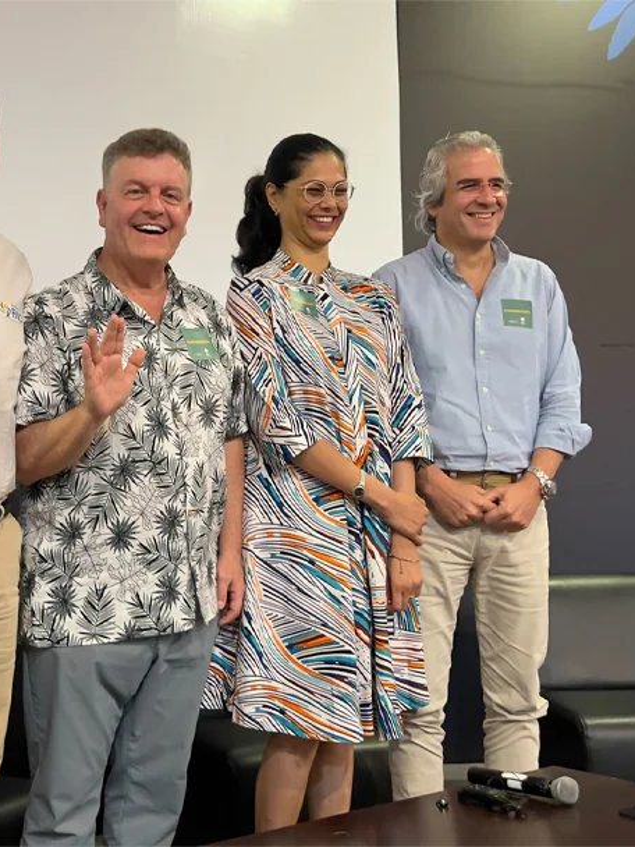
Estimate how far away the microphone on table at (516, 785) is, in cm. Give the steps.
Endpoints: (468, 769), (579, 794)
Actual span ≈ 22.7 cm
Span in the image = √((579 − 468)² + (794 − 769)²) = 114 px
Focal length ≈ 1120 px
Depth = focal length × actual span ÷ span in the image = 1120 × 22.7 ÷ 114 = 223.0 cm
